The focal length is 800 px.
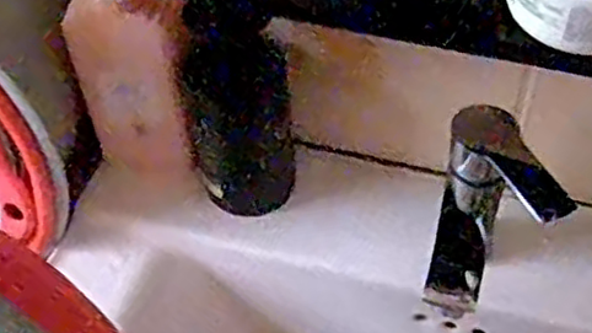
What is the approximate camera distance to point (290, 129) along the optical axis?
0.706 m

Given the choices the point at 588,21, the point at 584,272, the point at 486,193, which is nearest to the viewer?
the point at 588,21

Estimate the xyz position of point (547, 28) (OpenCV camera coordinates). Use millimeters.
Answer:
(140, -77, 440)

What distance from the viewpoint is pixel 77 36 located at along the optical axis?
0.669 m

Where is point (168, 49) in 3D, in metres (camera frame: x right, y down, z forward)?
(-0.105, -0.097, 0.674)

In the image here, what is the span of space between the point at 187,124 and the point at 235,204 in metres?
0.083

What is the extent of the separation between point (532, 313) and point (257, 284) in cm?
24.5

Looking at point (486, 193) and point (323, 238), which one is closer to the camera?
point (486, 193)

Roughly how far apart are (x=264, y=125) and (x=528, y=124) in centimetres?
22.6

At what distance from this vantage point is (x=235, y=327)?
0.722 metres

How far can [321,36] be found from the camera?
67.7 centimetres

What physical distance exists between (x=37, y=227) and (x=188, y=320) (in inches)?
6.13

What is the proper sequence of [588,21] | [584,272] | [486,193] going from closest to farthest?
[588,21]
[486,193]
[584,272]

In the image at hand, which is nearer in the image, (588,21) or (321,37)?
(588,21)

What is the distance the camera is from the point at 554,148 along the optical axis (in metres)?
0.658

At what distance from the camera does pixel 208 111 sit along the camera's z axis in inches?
27.63

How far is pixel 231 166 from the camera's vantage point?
0.716 m

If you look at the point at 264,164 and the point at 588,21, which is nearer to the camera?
the point at 588,21

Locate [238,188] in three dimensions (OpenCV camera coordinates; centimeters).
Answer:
(-5.1, 2.0, 72.0)

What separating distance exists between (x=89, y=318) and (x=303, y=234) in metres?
0.221

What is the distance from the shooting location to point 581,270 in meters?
0.675

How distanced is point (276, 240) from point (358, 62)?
0.175m

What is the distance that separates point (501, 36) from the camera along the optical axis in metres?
0.471
